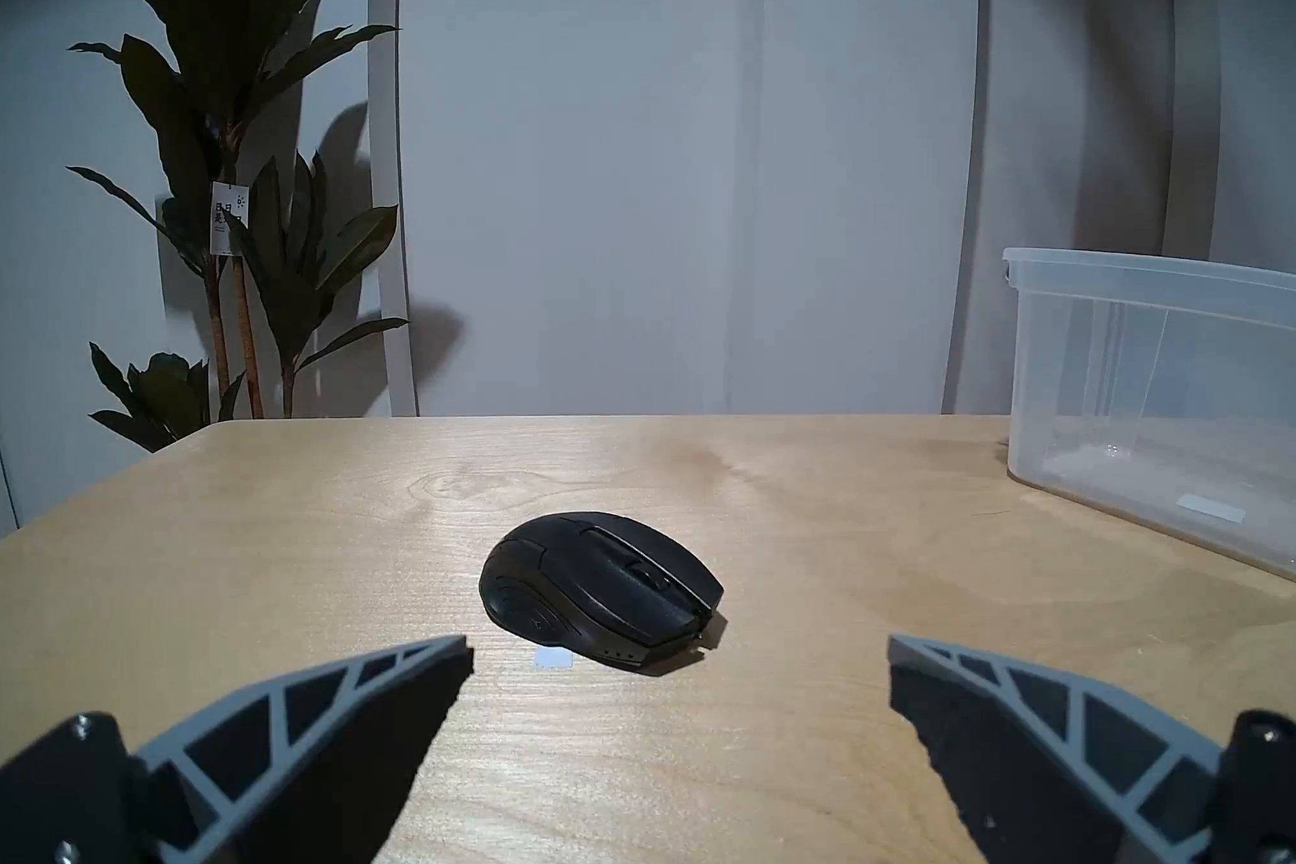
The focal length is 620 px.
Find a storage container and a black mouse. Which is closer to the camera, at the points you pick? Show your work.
Storage container: pixel (1236, 409), depth ≈ 31.2 cm
Black mouse: pixel (602, 586), depth ≈ 23.7 cm
Compare the depths: 23.7 < 31.2
Closer to the camera: black mouse
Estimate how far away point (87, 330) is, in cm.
133.4
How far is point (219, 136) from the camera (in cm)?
95.2
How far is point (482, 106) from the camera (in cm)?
133.7
